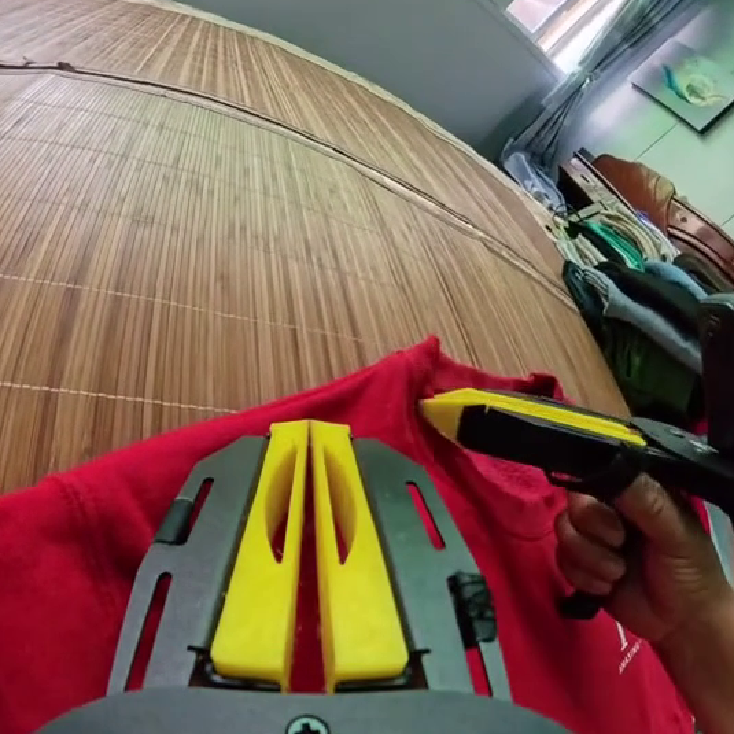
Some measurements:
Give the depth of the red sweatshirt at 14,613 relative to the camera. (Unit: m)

about 0.062 m

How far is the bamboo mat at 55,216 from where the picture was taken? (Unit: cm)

about 16.0 cm

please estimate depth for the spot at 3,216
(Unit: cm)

about 14.0 cm

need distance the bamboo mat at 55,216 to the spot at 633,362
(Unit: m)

about 0.877 m

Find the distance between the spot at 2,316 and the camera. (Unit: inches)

about 4.7 in

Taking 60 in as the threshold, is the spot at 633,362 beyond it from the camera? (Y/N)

N

